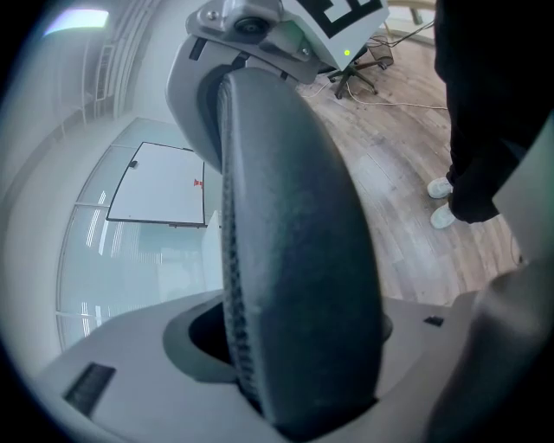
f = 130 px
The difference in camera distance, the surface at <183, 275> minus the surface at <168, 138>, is -602 mm.
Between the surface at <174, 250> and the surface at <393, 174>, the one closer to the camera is the surface at <393, 174>.
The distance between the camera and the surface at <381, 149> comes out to 768 mm.
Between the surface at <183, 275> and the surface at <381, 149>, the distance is 1995 mm.
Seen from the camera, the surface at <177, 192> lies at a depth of 1106 mm.
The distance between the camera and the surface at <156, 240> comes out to 993 mm.
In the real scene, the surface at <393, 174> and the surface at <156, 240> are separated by 2090 mm, point to point.
